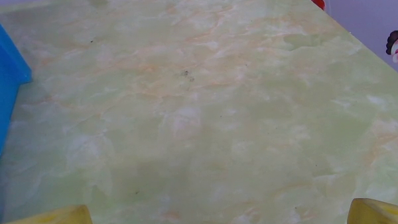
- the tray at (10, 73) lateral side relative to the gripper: left
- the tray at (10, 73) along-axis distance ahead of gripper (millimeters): 151
